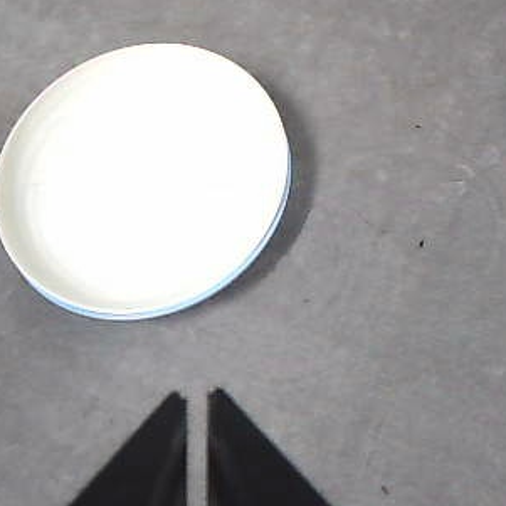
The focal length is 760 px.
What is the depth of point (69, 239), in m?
0.512
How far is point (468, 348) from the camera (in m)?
0.425
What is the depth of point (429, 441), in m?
0.407
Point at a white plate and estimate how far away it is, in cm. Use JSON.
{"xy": [140, 185], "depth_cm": 52.0}
